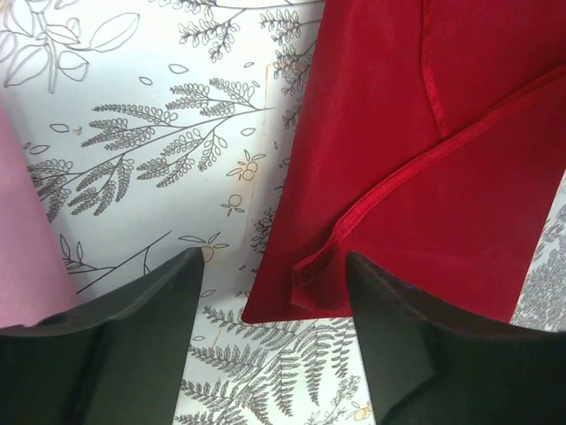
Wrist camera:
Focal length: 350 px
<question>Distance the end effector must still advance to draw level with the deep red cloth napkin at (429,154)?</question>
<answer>6.8 cm</answer>
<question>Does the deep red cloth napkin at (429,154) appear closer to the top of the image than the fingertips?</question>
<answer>yes</answer>
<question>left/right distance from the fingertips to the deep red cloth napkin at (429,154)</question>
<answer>8.6 cm right</answer>
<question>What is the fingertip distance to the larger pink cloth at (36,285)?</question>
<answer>8.9 cm</answer>
